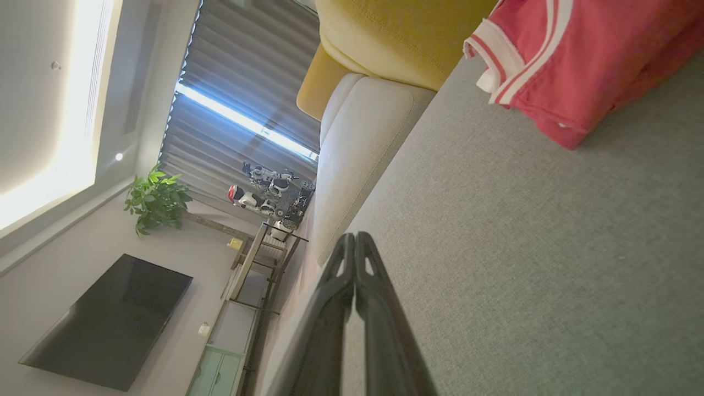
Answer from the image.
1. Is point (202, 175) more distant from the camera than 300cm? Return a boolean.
True
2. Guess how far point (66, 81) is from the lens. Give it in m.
Close to 2.127m.
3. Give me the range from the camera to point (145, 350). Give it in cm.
Its depth is about 215.2cm.
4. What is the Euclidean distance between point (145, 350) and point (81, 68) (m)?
Best guess: 2.464m.
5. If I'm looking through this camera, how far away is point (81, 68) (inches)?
86.6in or so.
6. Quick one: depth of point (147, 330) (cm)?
Roughly 227.2cm.
